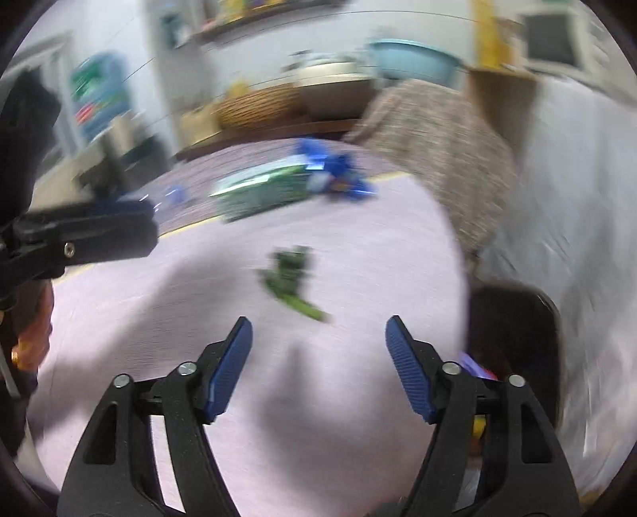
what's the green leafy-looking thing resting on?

it's on the pale cloth covering the round table.

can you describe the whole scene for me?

a black gripper with blue pads is open over a round table with a pale cloth, where there's a small green item and a shiny green package next to something blue and crinkly. behind it there's a chair draped in patterned fabric, a shelf with a basket and basins, and a big blue water bottle on the left. a dark bin and some clear plastic sheeting are on the right.

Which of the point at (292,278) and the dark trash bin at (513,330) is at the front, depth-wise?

The point at (292,278).

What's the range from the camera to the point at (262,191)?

28.2 centimeters.

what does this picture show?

a robot gripper with blue pads reaching toward a round table covered with a pale cloth, in a cluttered room.

